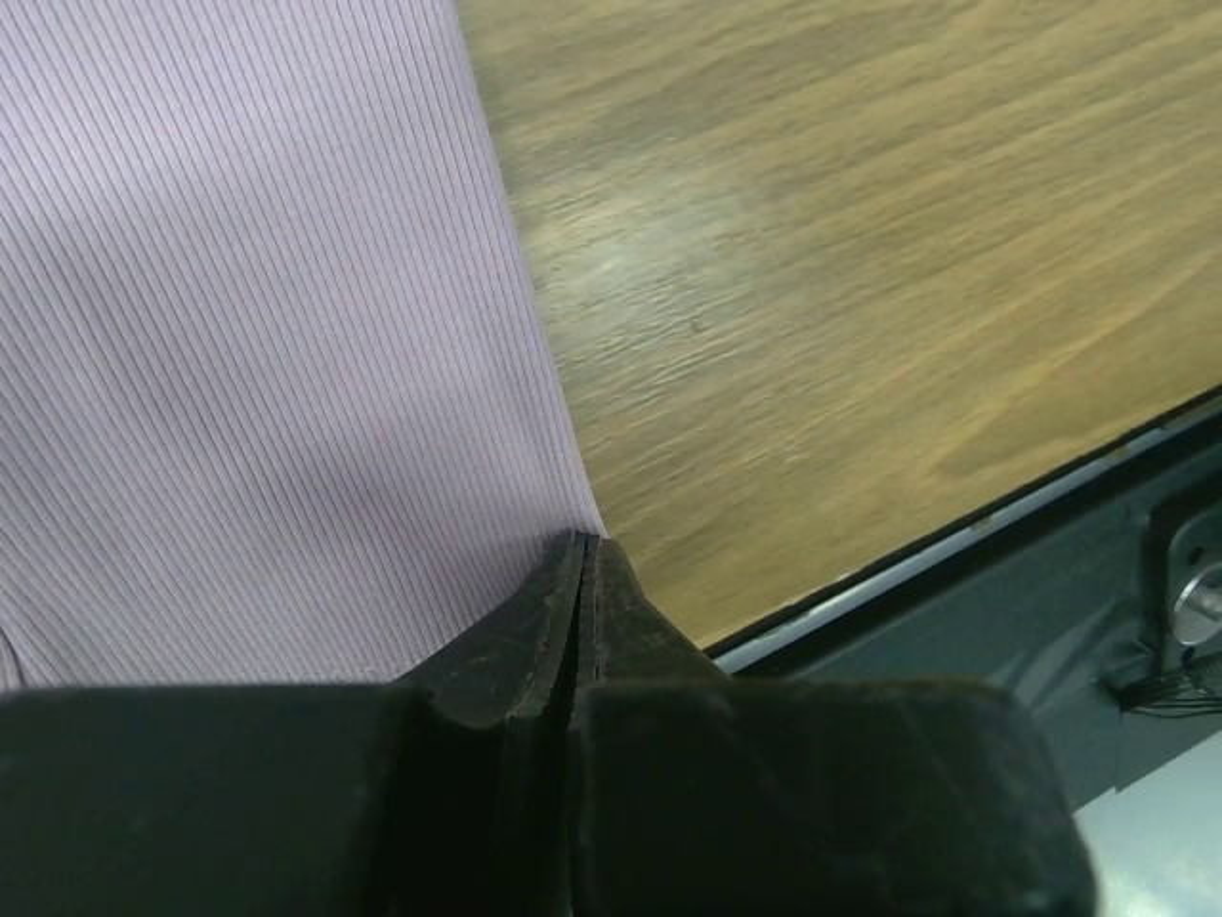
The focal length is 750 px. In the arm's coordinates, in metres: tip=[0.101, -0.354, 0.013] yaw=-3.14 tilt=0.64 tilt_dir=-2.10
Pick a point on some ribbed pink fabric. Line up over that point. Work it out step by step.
Ribbed pink fabric: at (291, 453)
Going straight down, the gripper lands at: (581, 543)
Offset right in the image ≈ -0.052 m
Offset up in the image ≈ 0.025 m
Image right, in the arm's axes = (cos(yaw), sin(yaw)) = (cos(-3.14), sin(-3.14)) = (-1.000, -0.002)
Image up, in the arm's axes = (-sin(yaw), cos(yaw)) = (0.002, -1.000)
Move = offset right · image right + offset up · image up = -0.052 · (-1.000, -0.002) + 0.025 · (0.002, -1.000) = (0.052, -0.025) m
Target = tip + move = (0.101, -0.354) + (0.052, -0.025) = (0.153, -0.379) m
Distance to move = √(0.052² + (-0.025)²) = 0.058 m
Lined up already (within 0.02 m)? 0.058 ≥ 0.02, so no
